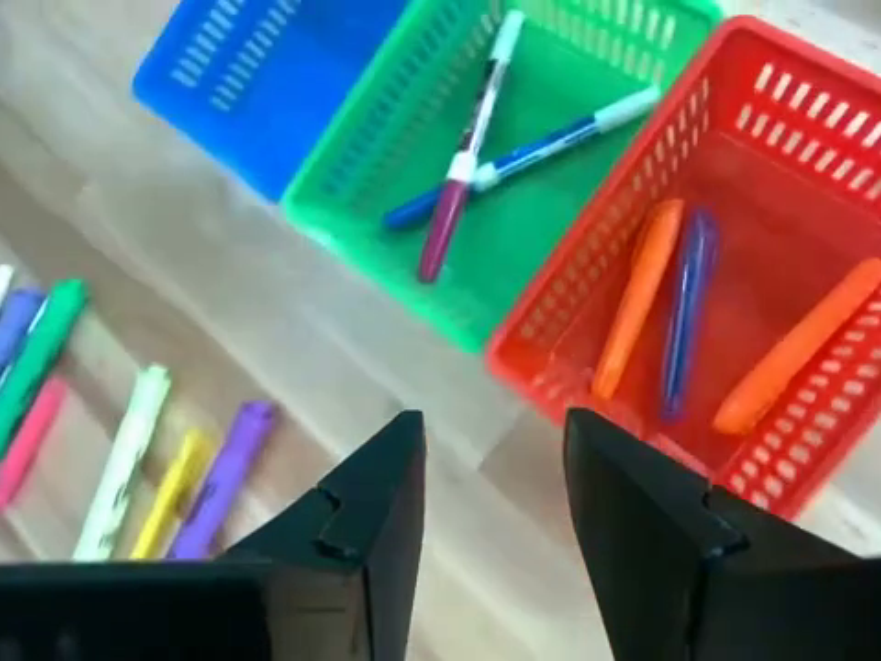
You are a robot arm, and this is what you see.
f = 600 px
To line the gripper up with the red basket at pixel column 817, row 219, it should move 14.1cm to the right and 1.5cm up.
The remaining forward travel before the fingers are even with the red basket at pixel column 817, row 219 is 14.6cm.
